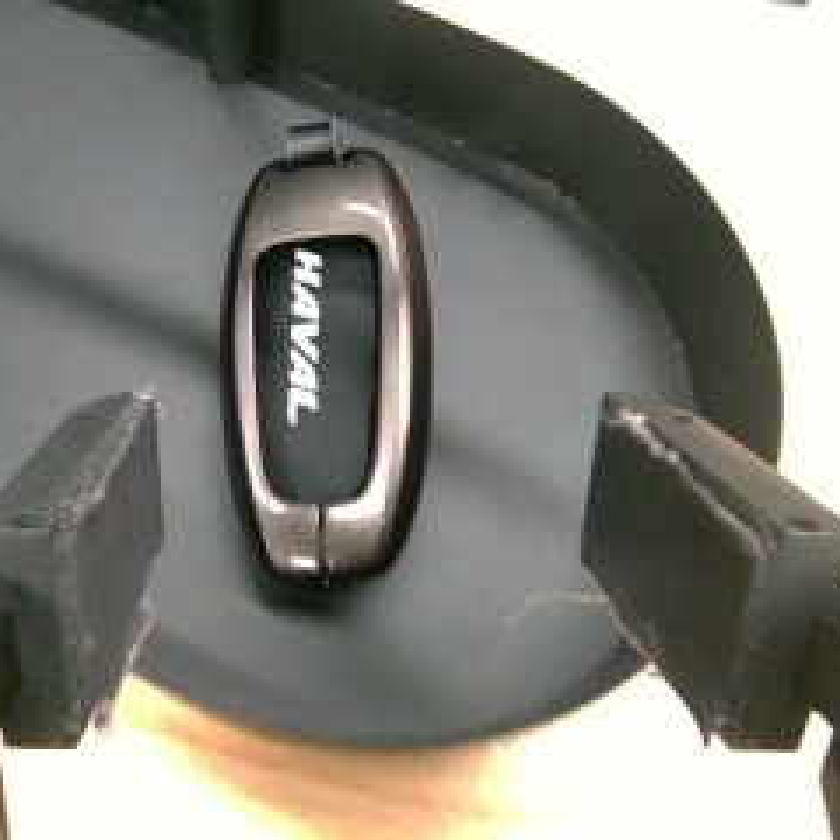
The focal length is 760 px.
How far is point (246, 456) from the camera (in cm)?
14.3
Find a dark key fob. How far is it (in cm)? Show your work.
Location: (327, 285)
Edges: (325, 124), (325, 582)
Size in pixels = 582 - 124 = 458 px
True size ≈ 9.4 cm
Depth = focal length × true size / size in pixels = 760 × 9.4 / 458 = 15.6 cm
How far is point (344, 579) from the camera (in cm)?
14.0
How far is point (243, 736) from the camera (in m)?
0.14
